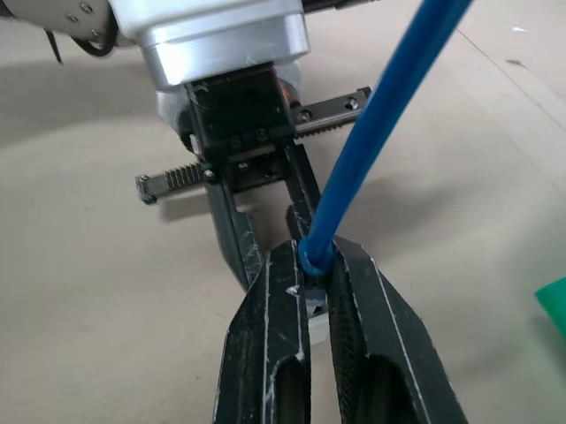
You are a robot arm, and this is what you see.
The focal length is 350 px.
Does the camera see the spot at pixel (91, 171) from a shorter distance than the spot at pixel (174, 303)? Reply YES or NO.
NO

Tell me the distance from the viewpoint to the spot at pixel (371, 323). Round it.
Somewhere near 6 centimetres.

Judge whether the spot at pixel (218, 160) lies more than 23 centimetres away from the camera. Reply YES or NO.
NO

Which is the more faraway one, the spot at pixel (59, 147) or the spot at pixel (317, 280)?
The spot at pixel (59, 147), it's more distant.

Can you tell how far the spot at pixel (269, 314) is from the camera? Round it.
Approximately 6 centimetres.

